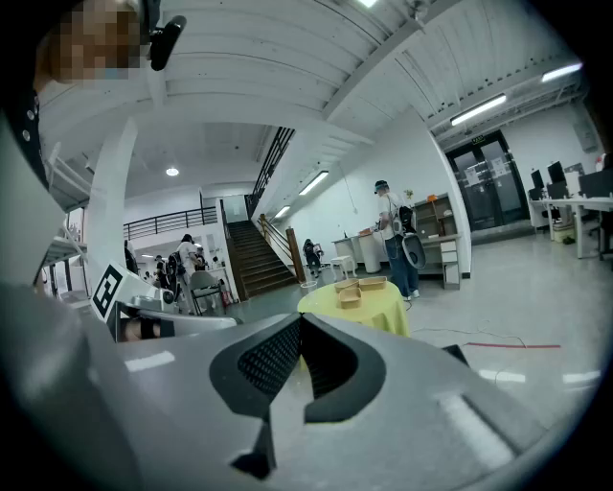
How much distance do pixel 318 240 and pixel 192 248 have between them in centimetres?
335.5

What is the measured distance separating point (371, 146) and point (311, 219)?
8.905 feet

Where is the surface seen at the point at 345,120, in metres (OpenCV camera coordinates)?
(0.687, -1.982, 1.898)

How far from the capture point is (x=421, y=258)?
1.498 metres

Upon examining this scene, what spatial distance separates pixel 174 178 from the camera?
5.102 meters

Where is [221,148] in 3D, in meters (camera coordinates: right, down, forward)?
(-3.490, -4.034, 5.095)

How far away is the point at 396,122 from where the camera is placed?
1.854 m

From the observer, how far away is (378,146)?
89.87 inches

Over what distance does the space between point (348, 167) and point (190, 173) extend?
684.9cm

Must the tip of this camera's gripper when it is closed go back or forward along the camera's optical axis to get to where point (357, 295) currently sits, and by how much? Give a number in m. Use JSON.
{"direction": "forward", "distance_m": 0.653}

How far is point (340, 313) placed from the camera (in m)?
0.633

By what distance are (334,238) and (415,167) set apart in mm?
2502

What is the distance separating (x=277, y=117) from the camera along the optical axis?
1.463 meters

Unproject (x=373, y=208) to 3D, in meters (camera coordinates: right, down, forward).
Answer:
(1.433, -0.687, 2.755)

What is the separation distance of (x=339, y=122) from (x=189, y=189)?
296.57 inches

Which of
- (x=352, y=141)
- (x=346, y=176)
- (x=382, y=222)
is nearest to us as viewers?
(x=382, y=222)

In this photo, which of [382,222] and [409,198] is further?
[409,198]

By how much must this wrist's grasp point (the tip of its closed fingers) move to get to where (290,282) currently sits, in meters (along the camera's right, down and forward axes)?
(-0.284, 0.893, 3.208)

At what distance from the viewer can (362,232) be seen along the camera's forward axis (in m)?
2.616

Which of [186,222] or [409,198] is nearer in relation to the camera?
[409,198]

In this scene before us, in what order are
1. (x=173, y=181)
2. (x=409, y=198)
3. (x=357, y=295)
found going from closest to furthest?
1. (x=357, y=295)
2. (x=409, y=198)
3. (x=173, y=181)

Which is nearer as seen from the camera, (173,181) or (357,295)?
(357,295)

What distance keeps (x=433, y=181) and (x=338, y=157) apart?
2.097 meters

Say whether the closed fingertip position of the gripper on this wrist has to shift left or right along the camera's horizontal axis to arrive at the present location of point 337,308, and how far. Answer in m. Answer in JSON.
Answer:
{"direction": "right", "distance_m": 0.183}

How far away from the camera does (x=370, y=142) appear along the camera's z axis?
2.290 m

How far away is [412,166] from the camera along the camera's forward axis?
189.3 centimetres

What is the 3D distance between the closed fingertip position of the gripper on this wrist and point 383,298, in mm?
717
